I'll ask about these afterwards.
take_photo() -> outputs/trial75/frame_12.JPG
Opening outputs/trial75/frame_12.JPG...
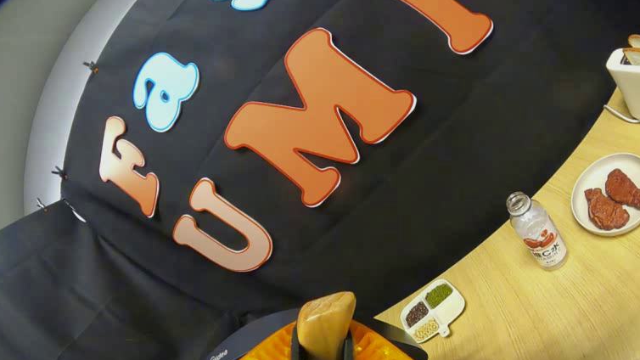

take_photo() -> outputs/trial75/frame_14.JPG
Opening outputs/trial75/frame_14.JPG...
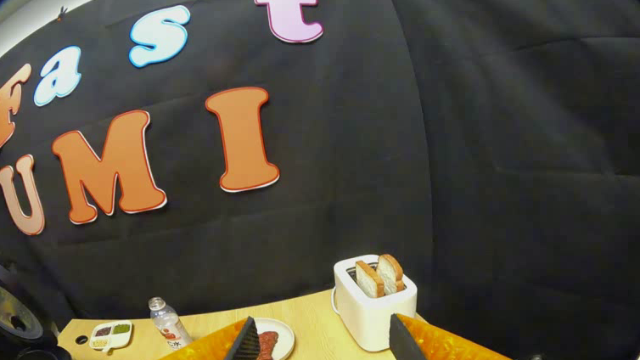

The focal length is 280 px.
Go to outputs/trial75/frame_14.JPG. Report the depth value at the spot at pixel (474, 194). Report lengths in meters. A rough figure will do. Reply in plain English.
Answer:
The z-distance from the camera to the spot at pixel (474, 194) is 0.68 meters.
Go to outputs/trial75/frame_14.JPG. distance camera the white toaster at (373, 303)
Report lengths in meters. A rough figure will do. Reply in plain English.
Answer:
The range from the camera to the white toaster at (373, 303) is 0.41 meters.
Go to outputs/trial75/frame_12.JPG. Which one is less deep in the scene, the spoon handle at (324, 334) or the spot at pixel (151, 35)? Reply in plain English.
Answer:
Comparing how far the spoon handle at (324, 334) and the spot at pixel (151, 35) are from the camera, the nearer is the spoon handle at (324, 334).
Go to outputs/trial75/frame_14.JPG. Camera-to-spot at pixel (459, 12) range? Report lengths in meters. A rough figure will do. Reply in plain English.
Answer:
The estimated depth of the spot at pixel (459, 12) from the camera is 0.57 meters.
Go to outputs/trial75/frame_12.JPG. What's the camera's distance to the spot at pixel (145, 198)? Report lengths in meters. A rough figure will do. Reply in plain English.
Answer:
The spot at pixel (145, 198) sits 0.74 meters from the camera.
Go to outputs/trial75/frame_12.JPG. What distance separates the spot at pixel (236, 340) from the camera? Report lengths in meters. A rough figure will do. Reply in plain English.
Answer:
Measured from the camera, the spot at pixel (236, 340) is 0.19 meters away.
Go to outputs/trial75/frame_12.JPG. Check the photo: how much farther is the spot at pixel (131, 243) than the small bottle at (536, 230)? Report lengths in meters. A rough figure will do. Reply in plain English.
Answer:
Seen from the camera, the spot at pixel (131, 243) lies further off than the small bottle at (536, 230) by about 0.51 meters.
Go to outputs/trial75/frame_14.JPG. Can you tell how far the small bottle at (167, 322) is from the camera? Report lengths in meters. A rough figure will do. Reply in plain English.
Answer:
Along the camera's viewing axis, the small bottle at (167, 322) is 0.44 meters out.
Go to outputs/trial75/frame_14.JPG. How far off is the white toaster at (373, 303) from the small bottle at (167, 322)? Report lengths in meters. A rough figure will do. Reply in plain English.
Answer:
As the crow flies, the small bottle at (167, 322) to the white toaster at (373, 303) is 0.43 meters.
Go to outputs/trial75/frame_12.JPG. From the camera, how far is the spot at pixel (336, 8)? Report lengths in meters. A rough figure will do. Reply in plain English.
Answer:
The distance from the camera to the spot at pixel (336, 8) is 0.48 meters.
